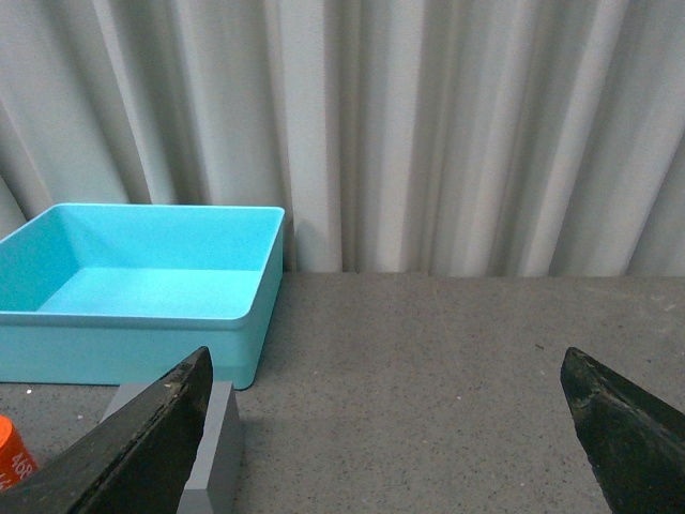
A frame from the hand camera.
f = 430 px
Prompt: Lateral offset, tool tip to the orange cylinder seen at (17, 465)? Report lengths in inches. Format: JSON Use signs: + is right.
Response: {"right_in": -9.6}

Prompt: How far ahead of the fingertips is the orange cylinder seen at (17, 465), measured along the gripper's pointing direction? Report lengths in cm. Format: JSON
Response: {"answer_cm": 11.4}

